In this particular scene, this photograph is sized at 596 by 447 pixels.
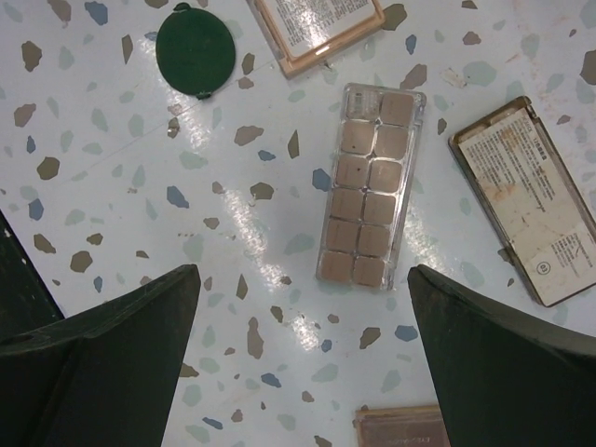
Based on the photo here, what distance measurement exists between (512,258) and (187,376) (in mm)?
245

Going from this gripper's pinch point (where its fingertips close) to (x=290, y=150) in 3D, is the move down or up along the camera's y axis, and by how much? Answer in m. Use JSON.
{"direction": "up", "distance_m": 0.071}

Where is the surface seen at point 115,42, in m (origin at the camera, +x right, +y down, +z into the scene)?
(-0.130, -0.127, 0.247)

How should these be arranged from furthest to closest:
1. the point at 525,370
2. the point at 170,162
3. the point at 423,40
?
the point at 170,162, the point at 423,40, the point at 525,370

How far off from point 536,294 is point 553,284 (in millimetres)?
12

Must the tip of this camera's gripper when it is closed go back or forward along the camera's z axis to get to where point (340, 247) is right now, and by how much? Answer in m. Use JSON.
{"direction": "forward", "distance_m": 0.092}

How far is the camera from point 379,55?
0.236 metres

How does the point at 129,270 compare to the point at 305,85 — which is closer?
the point at 305,85

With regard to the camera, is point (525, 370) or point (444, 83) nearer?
point (525, 370)

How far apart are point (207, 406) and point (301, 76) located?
0.248 metres

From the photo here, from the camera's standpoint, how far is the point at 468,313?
95 mm

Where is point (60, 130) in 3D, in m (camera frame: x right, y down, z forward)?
(-0.174, -0.070, 0.257)

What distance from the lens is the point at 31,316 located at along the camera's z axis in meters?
0.273

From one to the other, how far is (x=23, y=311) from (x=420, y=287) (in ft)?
0.960

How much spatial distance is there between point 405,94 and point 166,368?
200 millimetres

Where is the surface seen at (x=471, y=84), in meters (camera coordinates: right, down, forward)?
(0.107, -0.093, 0.234)

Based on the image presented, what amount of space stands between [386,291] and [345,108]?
0.126 meters

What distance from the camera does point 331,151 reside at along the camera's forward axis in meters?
0.246

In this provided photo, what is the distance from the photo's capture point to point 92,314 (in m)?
0.093

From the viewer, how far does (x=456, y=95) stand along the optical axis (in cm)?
23.5

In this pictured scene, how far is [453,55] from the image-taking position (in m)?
0.233

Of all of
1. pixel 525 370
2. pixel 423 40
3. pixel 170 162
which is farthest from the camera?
pixel 170 162

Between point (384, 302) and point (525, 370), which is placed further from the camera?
point (384, 302)

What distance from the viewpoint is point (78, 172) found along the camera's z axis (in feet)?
0.854

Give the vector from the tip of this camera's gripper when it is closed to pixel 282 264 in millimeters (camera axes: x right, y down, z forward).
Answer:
(-15, 7, 108)

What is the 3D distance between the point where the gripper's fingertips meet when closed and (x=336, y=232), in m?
0.095

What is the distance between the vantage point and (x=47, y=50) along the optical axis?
0.823 ft
